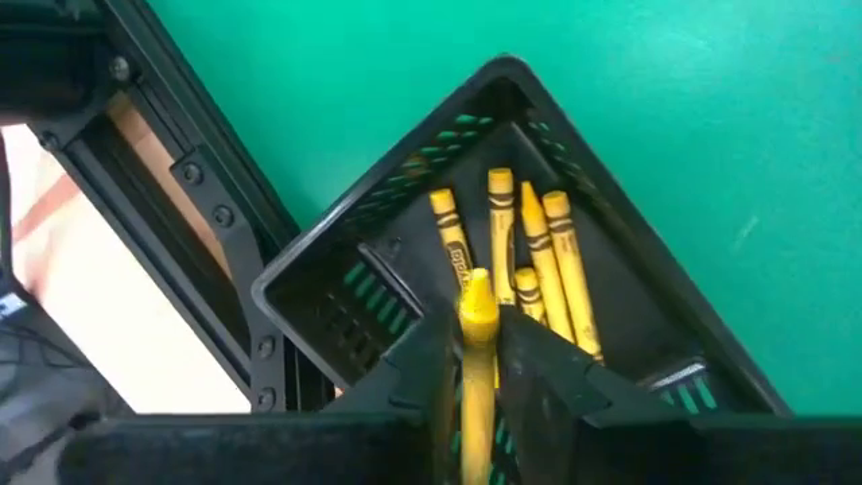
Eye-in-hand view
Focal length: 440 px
### How far to the side of the end effector does the yellow crayon seen at <474, 324> lie?
Left 0.2 cm.

### Report the depth value at the yellow crayon seen at <474, 324>.
9.0 cm.

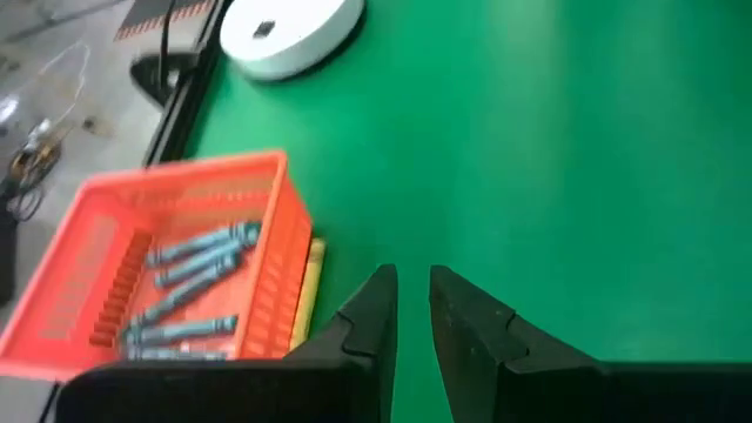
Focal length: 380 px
### How far to the side of the end effector does the yellow crayon seen at <308, 288> lie?
Left 4.9 cm.

### Report the depth value at the yellow crayon seen at <308, 288>.
20.5 cm.

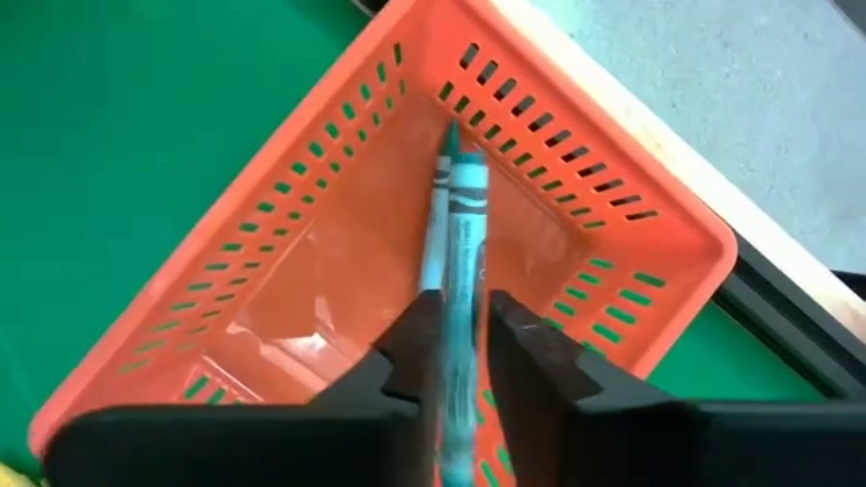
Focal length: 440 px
### How far to the side of the end effector does the blue-green crayon seen at <458, 215> lie?
Left 0.4 cm.

### Report the depth value at the blue-green crayon seen at <458, 215>.
9.8 cm.

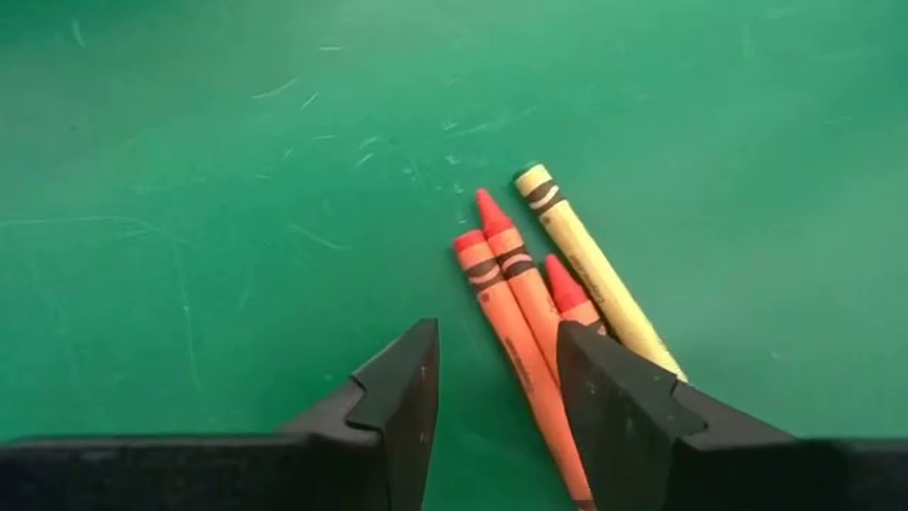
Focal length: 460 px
### How far to the side of the end effector does the yellow crayon seen at <589, 263> lie?
Right 2.3 cm.

### Report the depth value at the yellow crayon seen at <589, 263>.
11.7 cm.

